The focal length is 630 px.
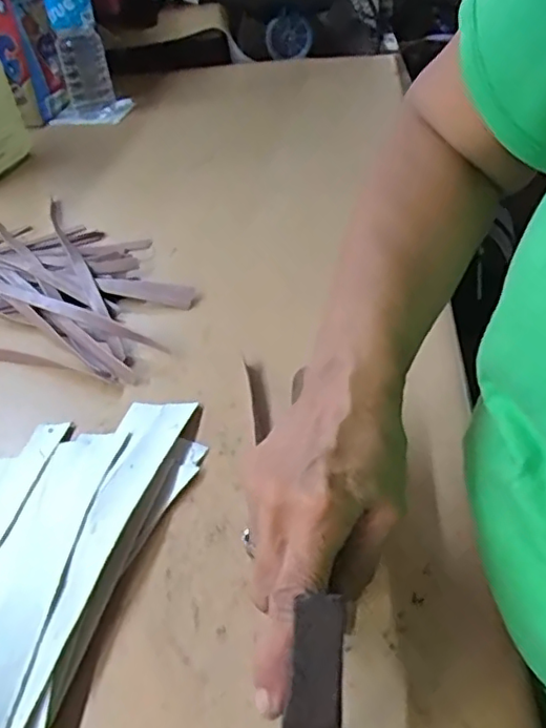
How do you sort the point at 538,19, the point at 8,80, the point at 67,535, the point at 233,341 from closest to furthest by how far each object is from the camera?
the point at 538,19 < the point at 67,535 < the point at 233,341 < the point at 8,80

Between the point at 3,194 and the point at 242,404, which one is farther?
the point at 3,194

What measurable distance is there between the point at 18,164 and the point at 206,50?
1.301ft

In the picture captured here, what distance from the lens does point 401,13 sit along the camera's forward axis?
1749mm

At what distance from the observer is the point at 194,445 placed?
39.7 centimetres

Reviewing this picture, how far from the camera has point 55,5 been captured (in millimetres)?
754

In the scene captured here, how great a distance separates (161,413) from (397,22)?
170.9 centimetres

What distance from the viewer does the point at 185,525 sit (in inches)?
14.07

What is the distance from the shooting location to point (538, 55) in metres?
0.269

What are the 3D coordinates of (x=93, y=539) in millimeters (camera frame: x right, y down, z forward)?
(-95, 93, 334)

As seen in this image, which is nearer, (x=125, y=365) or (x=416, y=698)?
(x=416, y=698)

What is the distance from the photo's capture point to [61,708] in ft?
0.925

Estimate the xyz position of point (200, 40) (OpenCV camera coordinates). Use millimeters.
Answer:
(-116, -516, 978)

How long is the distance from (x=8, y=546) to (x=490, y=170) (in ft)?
1.111

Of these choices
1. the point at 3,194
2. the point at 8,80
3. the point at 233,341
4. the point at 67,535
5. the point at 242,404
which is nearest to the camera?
the point at 67,535

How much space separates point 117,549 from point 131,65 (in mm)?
825

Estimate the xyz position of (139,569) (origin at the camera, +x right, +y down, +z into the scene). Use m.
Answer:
(-0.071, 0.109, 0.336)

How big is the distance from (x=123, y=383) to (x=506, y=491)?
28.0 centimetres

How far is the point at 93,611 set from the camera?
30.9 centimetres

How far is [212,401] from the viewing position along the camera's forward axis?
0.430 meters

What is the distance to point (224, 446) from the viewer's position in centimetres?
39.8

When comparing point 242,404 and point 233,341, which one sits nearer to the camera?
point 242,404

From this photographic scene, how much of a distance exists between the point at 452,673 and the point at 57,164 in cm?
69.6
